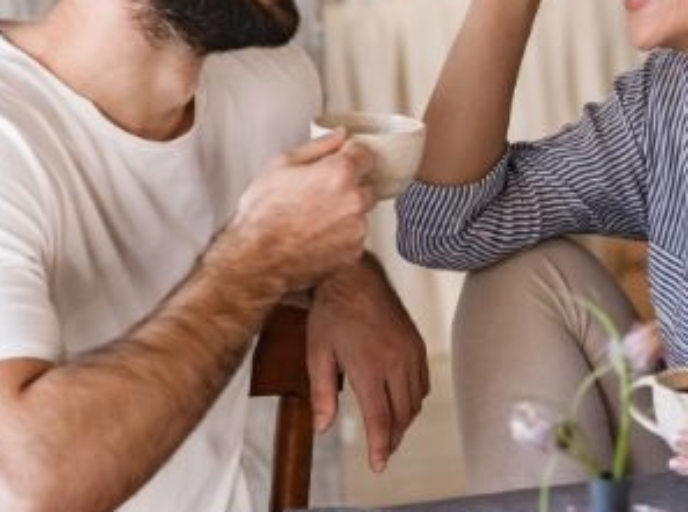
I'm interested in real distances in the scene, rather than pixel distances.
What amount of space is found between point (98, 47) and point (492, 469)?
0.58 m

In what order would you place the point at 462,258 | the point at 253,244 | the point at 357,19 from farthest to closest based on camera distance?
the point at 357,19
the point at 462,258
the point at 253,244

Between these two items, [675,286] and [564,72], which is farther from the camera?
[564,72]

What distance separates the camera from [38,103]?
2589 mm

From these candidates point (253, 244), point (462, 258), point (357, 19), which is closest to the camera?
point (253, 244)

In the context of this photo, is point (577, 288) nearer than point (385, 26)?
Yes

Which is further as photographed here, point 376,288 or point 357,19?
point 357,19

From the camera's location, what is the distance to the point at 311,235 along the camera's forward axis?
96.1 inches

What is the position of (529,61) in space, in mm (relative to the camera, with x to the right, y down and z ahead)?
(434, -456, 6275)

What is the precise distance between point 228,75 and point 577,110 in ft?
11.6

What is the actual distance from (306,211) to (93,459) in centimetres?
32

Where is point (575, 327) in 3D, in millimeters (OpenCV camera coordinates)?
(241, 75, 2795)

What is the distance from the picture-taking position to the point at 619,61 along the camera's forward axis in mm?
6463

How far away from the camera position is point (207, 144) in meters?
2.78

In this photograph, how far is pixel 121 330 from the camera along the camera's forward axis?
8.73ft

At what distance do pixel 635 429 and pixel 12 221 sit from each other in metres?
0.75

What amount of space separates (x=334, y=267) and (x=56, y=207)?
272 mm

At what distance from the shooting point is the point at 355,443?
5719 millimetres

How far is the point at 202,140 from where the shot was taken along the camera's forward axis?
2.77m

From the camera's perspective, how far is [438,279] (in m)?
6.25

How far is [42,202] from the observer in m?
2.50

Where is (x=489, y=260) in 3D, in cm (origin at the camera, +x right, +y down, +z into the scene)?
(16, 1, 289)

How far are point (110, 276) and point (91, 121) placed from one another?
153mm
